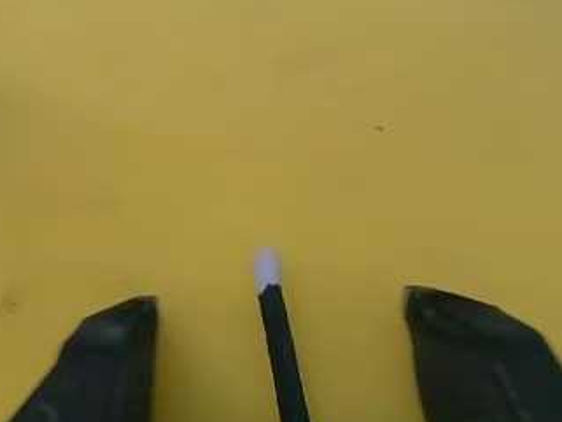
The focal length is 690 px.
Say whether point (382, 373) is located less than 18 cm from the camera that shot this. Yep.
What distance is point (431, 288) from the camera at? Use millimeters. 108 mm.
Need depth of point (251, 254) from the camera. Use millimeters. 116 mm.
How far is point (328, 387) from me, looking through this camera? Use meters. 0.10 m.
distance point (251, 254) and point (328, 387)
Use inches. 1 in.
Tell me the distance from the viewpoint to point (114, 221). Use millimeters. 118 mm.
